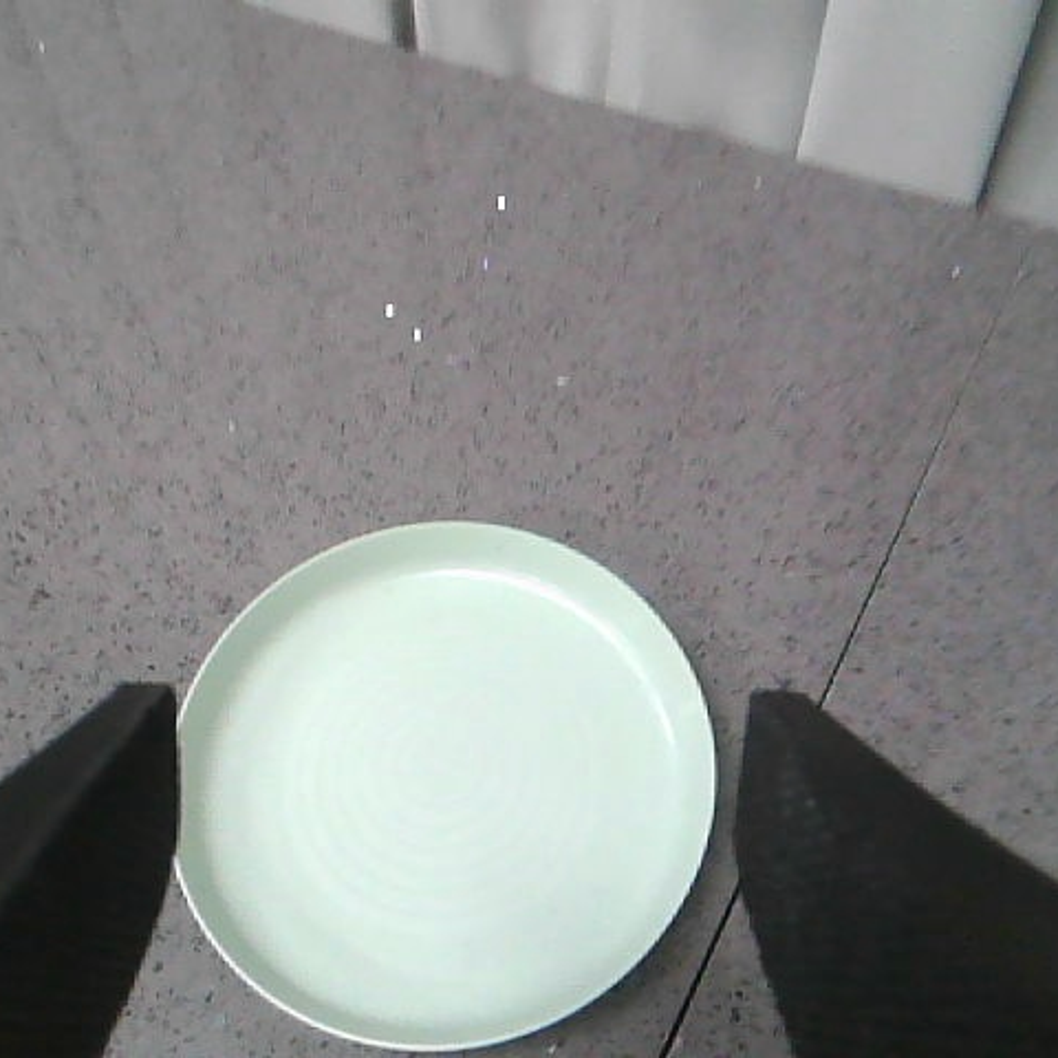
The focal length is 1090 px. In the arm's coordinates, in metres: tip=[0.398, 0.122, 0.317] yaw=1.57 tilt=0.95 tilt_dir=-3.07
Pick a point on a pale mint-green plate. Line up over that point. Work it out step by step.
Pale mint-green plate: pixel (448, 748)
Going straight down, the gripper lands at: (524, 1052)
Error right in the picture: about -0.026 m
Error up in the picture: about 0.100 m
Picture right, in the arm's axes = (cos(yaw), sin(yaw)) = (cos(1.57), sin(1.57)) = (0.001, 1.000)
Picture up, in the arm's axes = (-sin(yaw), cos(yaw)) = (-1.000, 0.001)
Move = error right * picture right + error up * picture up = -0.026 * (0.001, 1.000) + 0.100 * (-1.000, 0.001) = (-0.100, -0.026) m
Goal = tip + move = (0.398, 0.122) + (-0.100, -0.026) = (0.298, 0.096) m
Distance to move = sqrt((-0.100)^2 + (-0.026)^2) = 0.103 m
Lined up before moving (within 0.02 m)? 0.103 >= 0.02, so no
